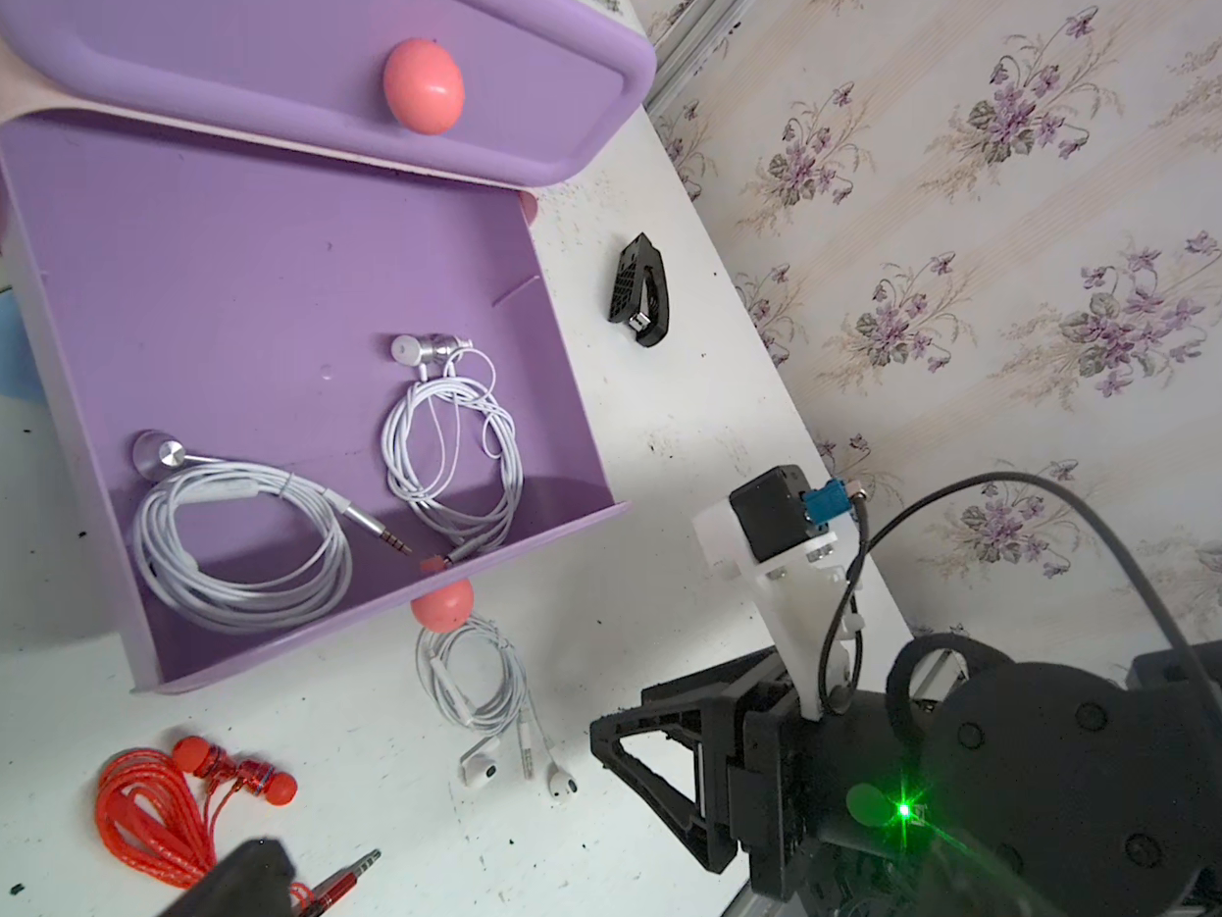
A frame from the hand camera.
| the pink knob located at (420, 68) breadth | 2 centimeters. |
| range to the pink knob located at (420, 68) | 19 centimeters. |
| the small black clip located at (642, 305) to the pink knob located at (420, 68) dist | 40 centimeters. |
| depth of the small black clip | 58 centimeters. |
